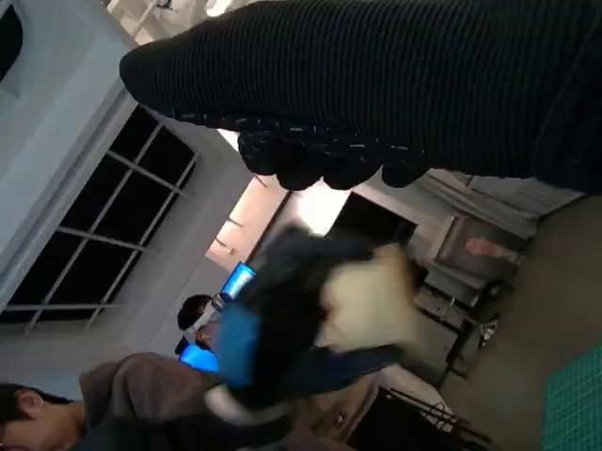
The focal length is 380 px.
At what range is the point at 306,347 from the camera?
0.703ft

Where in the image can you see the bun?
(372, 301)

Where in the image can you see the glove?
[395, 85]

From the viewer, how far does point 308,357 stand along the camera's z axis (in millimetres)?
214

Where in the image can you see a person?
(56, 413)
